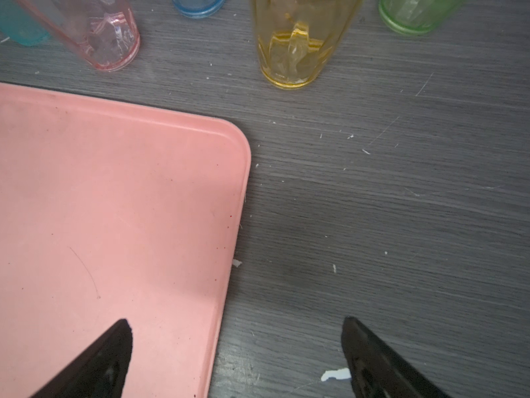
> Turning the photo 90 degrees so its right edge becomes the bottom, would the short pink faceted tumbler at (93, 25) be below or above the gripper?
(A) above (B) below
A
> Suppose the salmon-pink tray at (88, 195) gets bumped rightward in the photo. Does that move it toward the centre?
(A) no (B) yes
B
